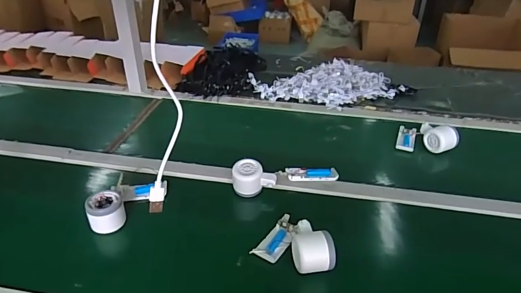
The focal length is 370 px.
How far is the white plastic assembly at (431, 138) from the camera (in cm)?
87.5
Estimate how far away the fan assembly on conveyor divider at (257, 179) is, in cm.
73.4
